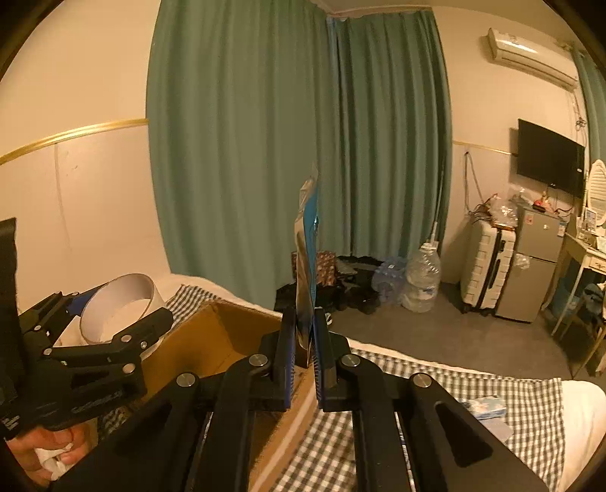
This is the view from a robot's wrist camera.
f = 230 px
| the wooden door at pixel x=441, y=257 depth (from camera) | not visible |
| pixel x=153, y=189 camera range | 60.3 centimetres |
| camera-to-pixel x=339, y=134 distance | 170.5 centimetres |
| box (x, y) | x=212, y=340 |
